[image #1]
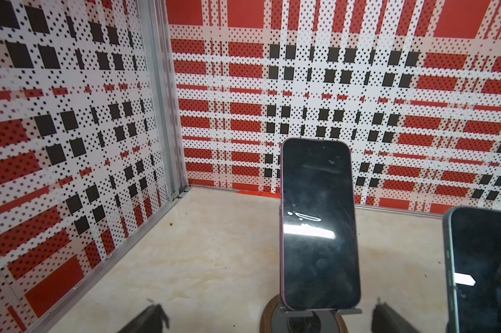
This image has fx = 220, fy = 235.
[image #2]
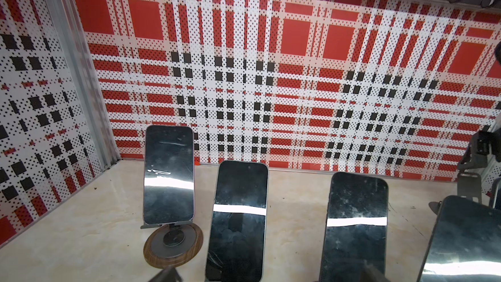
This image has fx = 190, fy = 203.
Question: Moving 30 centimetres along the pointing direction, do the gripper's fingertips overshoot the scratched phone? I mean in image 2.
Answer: Yes.

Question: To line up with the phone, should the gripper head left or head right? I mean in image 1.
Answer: Right.

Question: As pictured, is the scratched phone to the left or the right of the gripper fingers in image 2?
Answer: Left.

